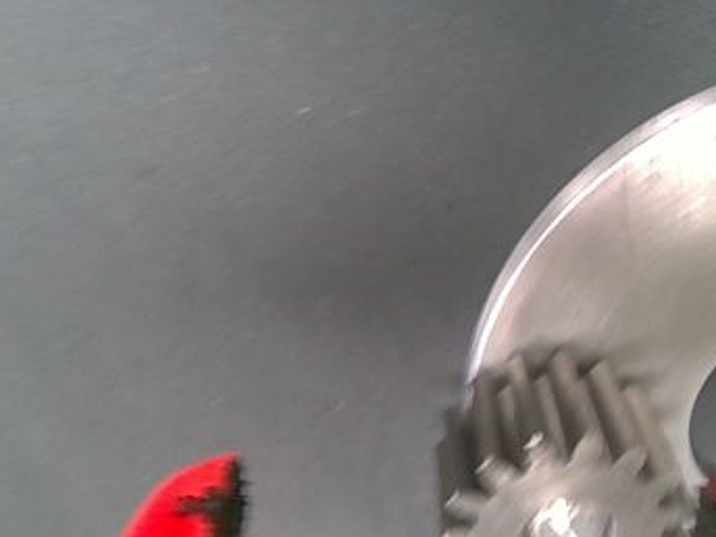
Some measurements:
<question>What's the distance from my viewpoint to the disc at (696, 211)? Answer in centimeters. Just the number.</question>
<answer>13.8</answer>
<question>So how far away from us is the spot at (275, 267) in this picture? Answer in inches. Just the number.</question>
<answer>6.1</answer>
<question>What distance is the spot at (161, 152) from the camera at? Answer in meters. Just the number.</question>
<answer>0.145</answer>
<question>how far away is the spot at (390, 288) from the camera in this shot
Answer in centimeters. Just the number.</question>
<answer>15.5</answer>
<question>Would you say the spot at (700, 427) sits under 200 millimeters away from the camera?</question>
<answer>yes</answer>
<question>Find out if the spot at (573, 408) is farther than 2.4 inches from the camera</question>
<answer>yes</answer>
